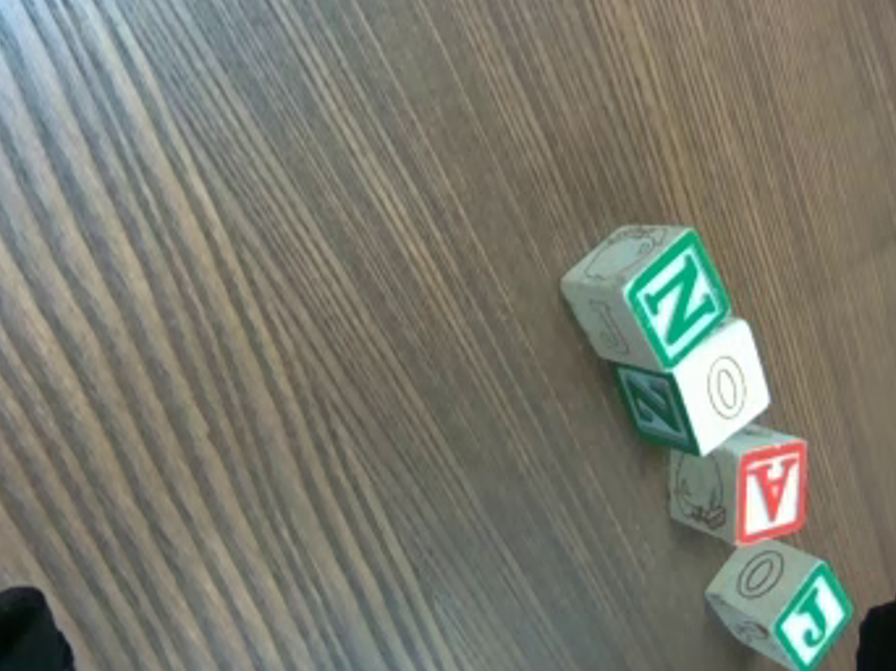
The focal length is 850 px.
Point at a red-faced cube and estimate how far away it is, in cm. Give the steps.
Pixel: (740, 486)
Edge pixels: (672, 484), (805, 484)
Size in the image = 805 − 672 = 133 px
Real size ≈ 4.1 cm
Depth = focal length × real size ÷ size in the image = 850 × 4.1 ÷ 133 = 26.2 cm
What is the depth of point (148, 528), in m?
0.20
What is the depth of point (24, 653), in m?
0.09
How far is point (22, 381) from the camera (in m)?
0.18
